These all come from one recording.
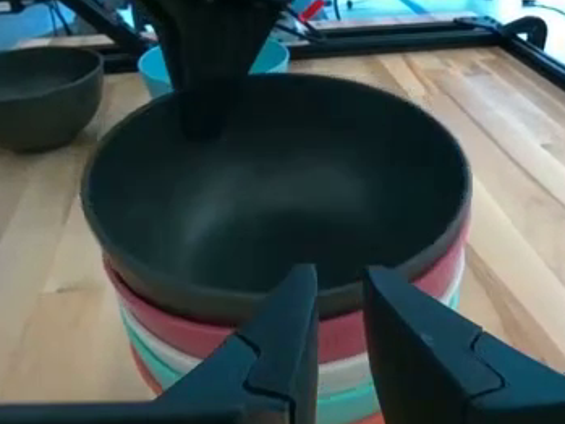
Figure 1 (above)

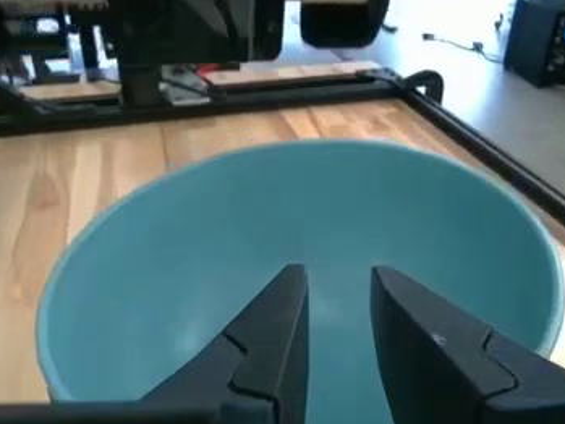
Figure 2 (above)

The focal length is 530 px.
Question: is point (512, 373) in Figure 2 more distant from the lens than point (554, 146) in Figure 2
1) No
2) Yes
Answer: 1)

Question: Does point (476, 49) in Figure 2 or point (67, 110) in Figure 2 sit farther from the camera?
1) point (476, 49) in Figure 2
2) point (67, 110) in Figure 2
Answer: 1)

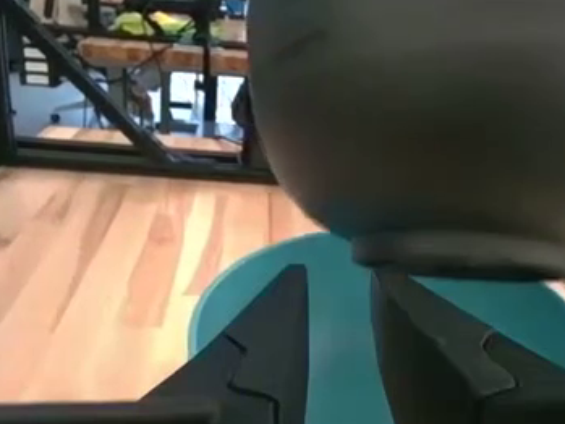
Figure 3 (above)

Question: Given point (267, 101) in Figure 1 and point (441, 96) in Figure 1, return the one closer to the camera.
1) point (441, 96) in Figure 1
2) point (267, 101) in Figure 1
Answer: 2)

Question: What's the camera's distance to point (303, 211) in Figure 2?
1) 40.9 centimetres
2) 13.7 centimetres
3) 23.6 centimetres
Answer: 3)

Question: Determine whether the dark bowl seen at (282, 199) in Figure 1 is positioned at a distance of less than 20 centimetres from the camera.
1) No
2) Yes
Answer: 1)

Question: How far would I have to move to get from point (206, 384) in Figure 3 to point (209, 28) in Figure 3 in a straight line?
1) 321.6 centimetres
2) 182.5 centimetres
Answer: 2)

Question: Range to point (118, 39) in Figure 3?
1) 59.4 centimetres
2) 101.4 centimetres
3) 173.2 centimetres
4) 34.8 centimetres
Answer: 3)

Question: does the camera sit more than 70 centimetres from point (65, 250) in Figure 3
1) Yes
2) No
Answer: 2)

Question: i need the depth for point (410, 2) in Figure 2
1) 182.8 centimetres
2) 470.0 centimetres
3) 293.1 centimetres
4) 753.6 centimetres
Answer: 2)

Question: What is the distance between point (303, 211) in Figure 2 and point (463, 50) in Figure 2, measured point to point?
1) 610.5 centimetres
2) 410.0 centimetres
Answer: 2)

